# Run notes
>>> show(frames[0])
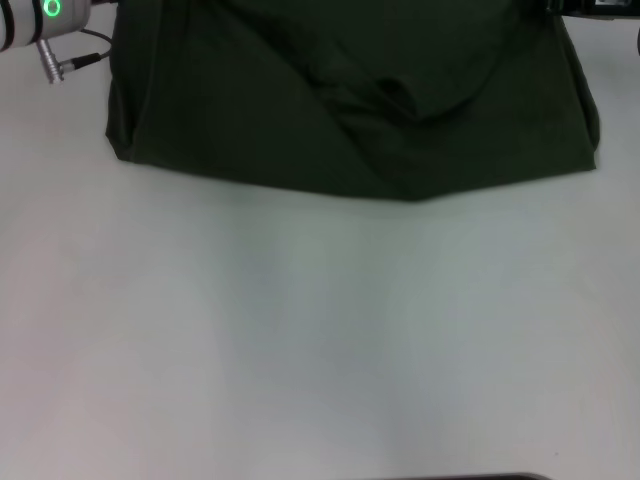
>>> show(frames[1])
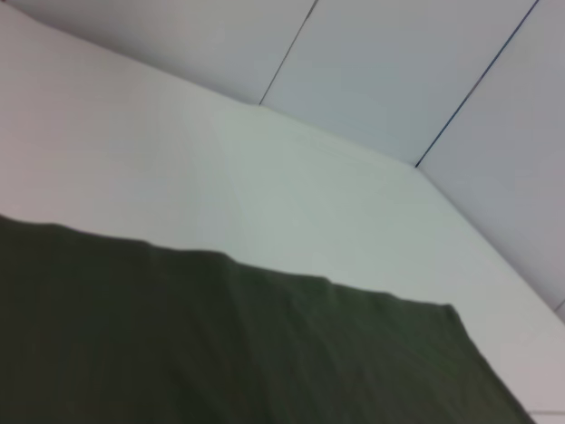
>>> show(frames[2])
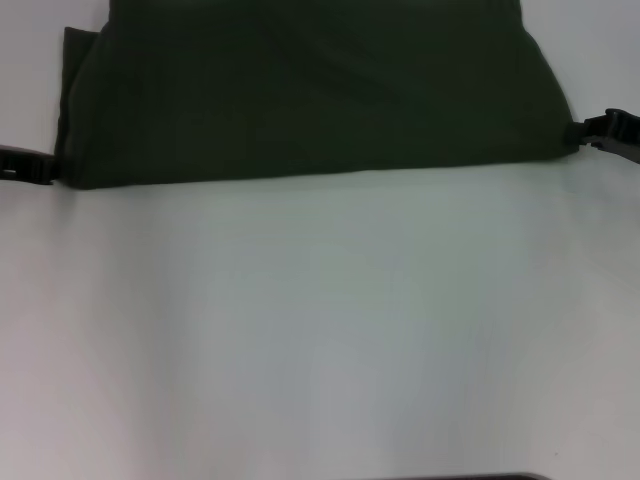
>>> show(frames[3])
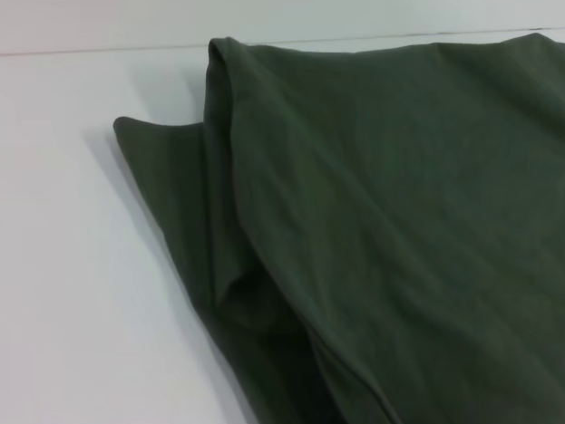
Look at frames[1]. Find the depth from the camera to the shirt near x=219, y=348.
15.4 inches
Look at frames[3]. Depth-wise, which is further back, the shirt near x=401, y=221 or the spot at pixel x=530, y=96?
The spot at pixel x=530, y=96
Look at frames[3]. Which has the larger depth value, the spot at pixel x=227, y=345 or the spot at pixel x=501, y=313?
The spot at pixel x=501, y=313
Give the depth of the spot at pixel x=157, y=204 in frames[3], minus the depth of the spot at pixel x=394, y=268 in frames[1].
-16.1 inches
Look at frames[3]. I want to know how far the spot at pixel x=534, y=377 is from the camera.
9.7 inches
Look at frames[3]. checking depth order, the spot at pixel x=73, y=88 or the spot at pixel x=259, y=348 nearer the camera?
The spot at pixel x=259, y=348
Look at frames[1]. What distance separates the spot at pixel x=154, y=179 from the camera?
21.5 inches
